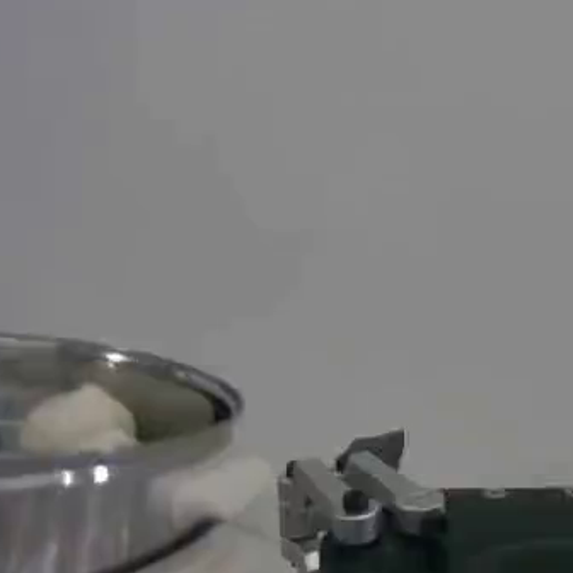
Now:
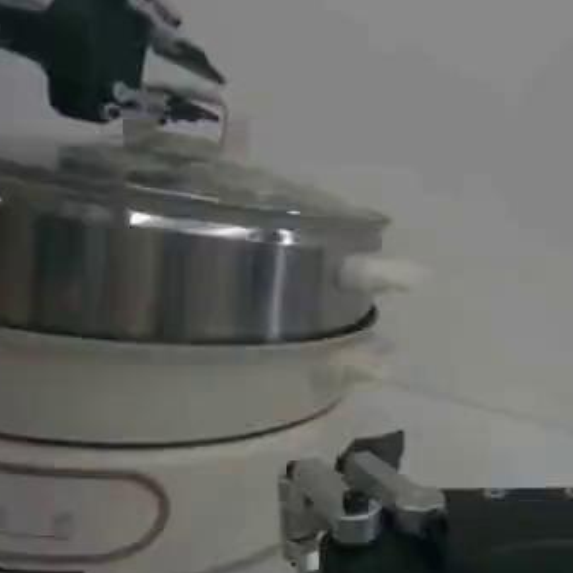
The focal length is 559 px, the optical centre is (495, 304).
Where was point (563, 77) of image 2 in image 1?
[468, 234]
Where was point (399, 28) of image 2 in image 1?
[310, 179]
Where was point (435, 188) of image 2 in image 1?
[340, 336]
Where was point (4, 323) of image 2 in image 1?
out of view
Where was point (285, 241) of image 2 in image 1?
[65, 483]
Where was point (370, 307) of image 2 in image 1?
[202, 517]
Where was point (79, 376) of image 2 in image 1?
out of view
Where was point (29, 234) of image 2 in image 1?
out of view
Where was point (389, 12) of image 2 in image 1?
[301, 164]
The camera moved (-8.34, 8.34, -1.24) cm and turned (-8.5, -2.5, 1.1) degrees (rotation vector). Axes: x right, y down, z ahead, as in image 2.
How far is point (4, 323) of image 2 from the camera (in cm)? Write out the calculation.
Same point in image 1: out of view, so can't triangulate
Depth by eye ≈ 25.0 cm
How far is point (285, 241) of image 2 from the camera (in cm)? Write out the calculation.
Same point in image 1: (65, 483)
Lens distortion: too large to triangulate
Depth by eye ≈ 29.9 cm
